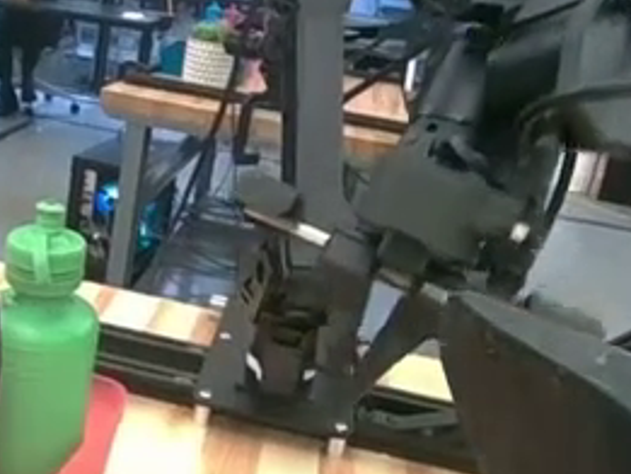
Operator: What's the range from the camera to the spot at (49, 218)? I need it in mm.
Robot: 436 mm
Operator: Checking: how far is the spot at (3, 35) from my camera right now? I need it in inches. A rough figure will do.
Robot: 168 in
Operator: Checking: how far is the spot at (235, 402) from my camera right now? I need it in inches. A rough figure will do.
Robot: 25 in
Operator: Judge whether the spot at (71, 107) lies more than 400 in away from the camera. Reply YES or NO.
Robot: NO
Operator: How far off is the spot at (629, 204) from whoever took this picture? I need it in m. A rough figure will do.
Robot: 4.80 m
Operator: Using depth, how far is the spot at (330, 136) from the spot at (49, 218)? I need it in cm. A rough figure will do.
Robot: 25 cm
